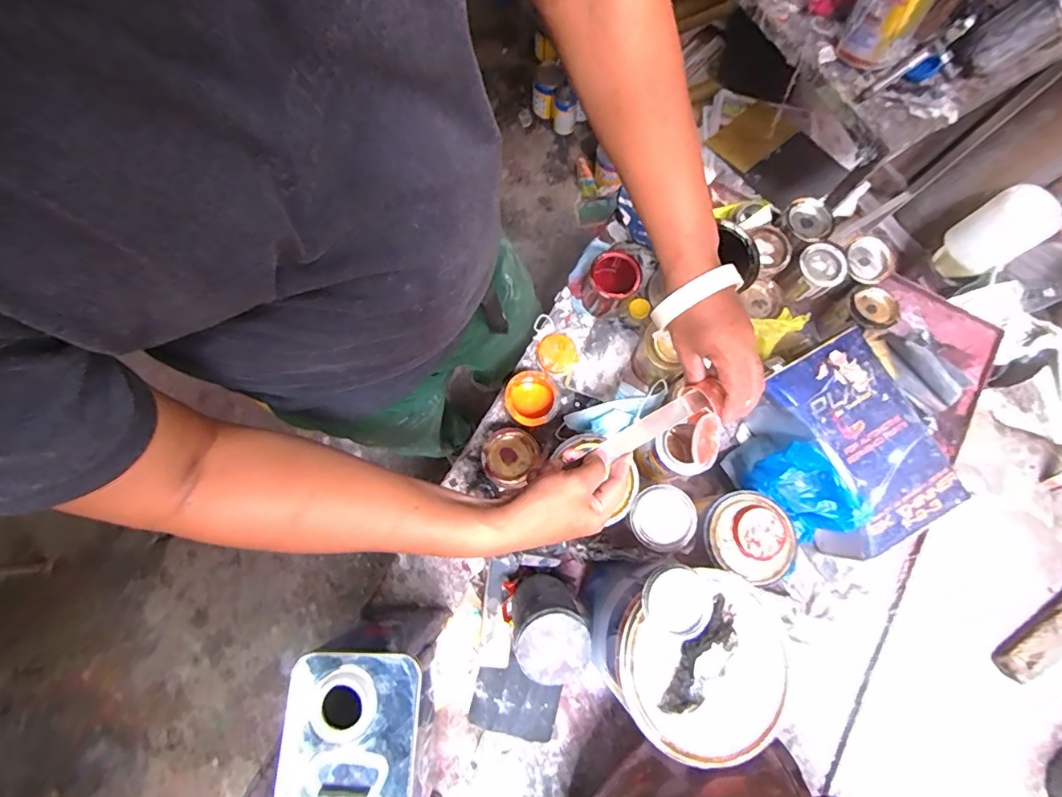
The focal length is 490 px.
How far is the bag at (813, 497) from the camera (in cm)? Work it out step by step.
Edges: (777, 449), (843, 532)
Real span ≈ 12.8 cm
Apparent span = √((843 - 777)² + (532 - 449)²) = 106 px
Distance = focal length × real span / apparent span = 490 × 12.8 / 106 = 59.2 cm
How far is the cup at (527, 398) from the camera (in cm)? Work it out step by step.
Edges: (529, 370), (529, 428)
Real span ≈ 8.0 cm
Apparent span = 428 - 370 = 58 px
Distance = focal length × real span / apparent span = 490 × 8.0 / 58 = 67.6 cm
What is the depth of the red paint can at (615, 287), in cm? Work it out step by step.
Edges: (582, 303), (638, 261)
Real span ≈ 10.0 cm
Apparent span = √((638 - 582)² + (303 - 261)²) = 70 px
Distance = focal length × real span / apparent span = 490 × 10.0 / 70 = 70.0 cm
